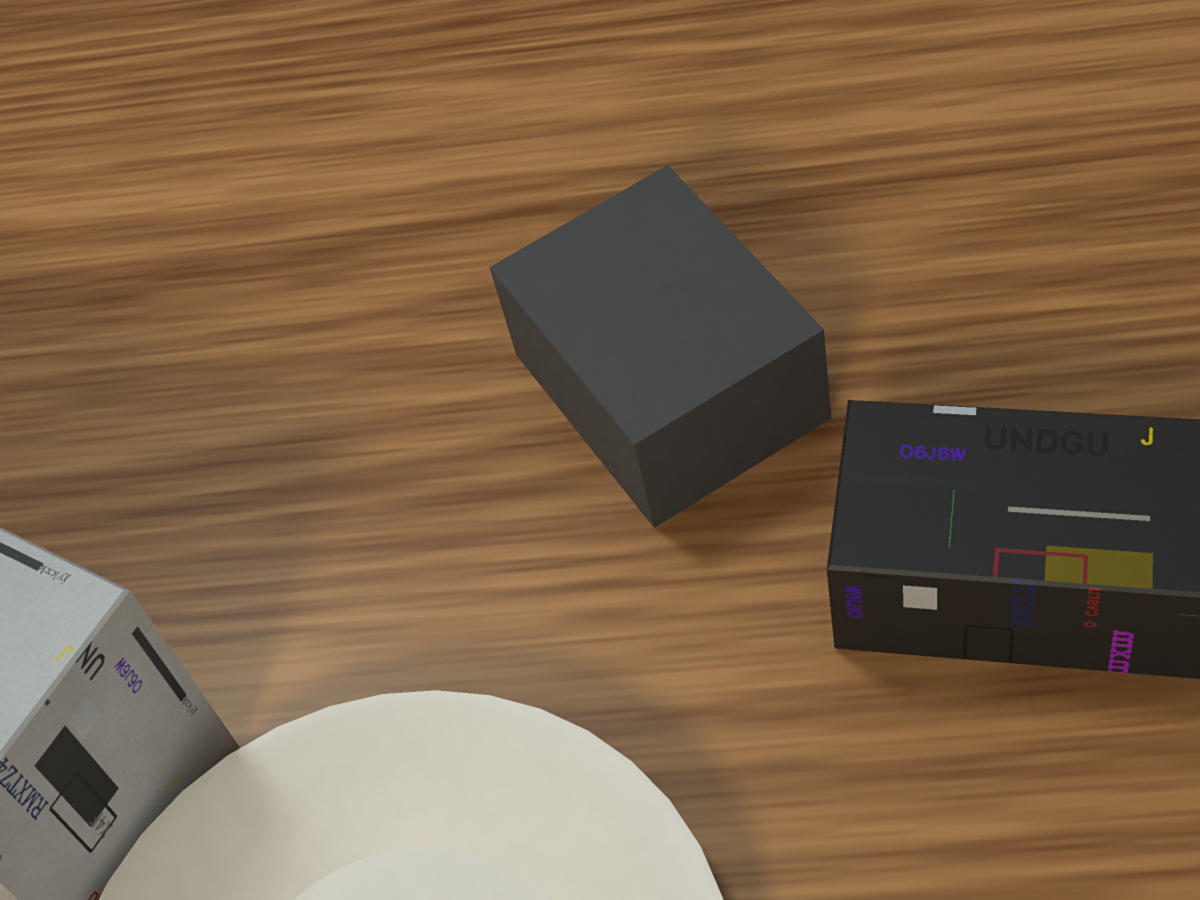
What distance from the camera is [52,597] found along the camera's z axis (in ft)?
1.262

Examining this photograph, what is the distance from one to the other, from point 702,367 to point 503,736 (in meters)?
0.096

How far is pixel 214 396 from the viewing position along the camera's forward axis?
1.658 feet

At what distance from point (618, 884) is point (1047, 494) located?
0.404 ft

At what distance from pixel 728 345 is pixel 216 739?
5.84 inches

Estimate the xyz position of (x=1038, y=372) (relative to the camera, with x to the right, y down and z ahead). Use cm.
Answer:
(10.8, -1.9, 47.0)

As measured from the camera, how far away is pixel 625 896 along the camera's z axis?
39.8cm

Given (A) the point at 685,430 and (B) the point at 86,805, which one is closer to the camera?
(B) the point at 86,805

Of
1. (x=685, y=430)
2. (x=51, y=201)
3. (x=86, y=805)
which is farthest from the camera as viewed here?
(x=51, y=201)

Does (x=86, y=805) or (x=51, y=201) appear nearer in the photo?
(x=86, y=805)

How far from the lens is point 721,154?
0.527m

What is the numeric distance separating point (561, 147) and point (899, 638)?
0.187m

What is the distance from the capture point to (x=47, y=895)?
39.6 cm

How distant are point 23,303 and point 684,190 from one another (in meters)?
0.194

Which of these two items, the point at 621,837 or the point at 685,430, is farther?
the point at 685,430

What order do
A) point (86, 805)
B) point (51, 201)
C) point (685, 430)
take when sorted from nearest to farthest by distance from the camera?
point (86, 805)
point (685, 430)
point (51, 201)

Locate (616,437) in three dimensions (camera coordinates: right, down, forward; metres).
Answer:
(0.004, -0.003, 0.445)

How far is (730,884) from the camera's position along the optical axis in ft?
1.339

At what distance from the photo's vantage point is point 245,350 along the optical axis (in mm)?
513

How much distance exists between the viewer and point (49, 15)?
603mm

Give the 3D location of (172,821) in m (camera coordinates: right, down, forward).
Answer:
(-0.094, 0.081, 0.417)

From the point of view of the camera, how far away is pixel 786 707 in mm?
430

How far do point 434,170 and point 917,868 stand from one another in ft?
0.802
